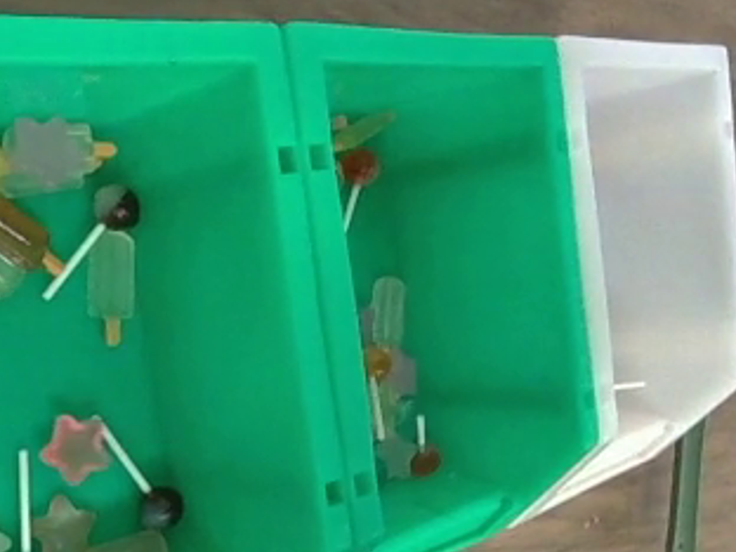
Q: Tell me the distance from the camera to pixel [555, 312]. (in centimetres)
A: 33.3
Q: What's the distance from my viewpoint to pixel [138, 350] (centimetres)?
A: 29.2
Q: Are the camera and pixel [3, 383] separated by more than 40 cm?
A: no
Q: Tell me which of pixel [116, 428] and pixel [258, 180] sits nearer to the lens.
A: pixel [258, 180]
Q: If I'm looking through this camera, how far away is pixel [135, 385] (centimetres)?
A: 29.0
Q: Depth of pixel [329, 83] from the viewer (centimetres)?
A: 28.1
